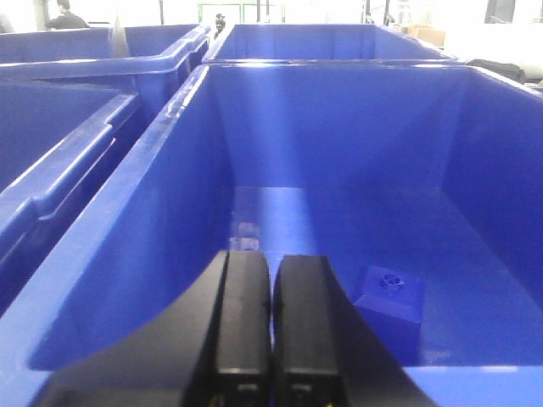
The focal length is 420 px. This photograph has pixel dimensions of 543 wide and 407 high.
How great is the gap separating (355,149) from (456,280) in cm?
21.5

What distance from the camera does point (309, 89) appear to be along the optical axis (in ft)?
1.743

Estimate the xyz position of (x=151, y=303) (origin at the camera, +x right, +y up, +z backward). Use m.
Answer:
(-0.065, -0.069, -0.246)

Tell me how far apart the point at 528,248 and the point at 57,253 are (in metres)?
0.403

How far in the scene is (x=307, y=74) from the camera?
0.524m

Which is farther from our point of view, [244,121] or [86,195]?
[244,121]

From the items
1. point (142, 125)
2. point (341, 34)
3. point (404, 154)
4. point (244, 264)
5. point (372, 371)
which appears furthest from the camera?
point (341, 34)

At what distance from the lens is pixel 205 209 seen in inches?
17.43

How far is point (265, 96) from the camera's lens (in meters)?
0.535

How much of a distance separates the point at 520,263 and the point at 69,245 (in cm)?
40.3

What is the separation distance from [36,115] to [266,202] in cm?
28.0

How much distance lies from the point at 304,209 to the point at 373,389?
1.538 ft

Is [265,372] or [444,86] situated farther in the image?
[444,86]

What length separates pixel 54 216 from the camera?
0.230 m

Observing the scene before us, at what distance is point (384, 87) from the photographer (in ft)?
1.735

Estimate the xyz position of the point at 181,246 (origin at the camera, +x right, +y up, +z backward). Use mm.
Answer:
(-63, -48, -330)

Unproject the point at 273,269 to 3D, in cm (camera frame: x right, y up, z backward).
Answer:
(1.2, -8.5, -42.1)

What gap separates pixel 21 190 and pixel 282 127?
369 mm

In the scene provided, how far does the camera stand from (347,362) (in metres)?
0.071

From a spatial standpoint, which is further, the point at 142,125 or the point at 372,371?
the point at 142,125

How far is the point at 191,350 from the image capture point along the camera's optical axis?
0.069 m

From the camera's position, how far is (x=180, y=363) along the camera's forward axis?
0.065m

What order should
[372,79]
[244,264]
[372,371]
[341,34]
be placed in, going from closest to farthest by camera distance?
[372,371] < [244,264] < [372,79] < [341,34]
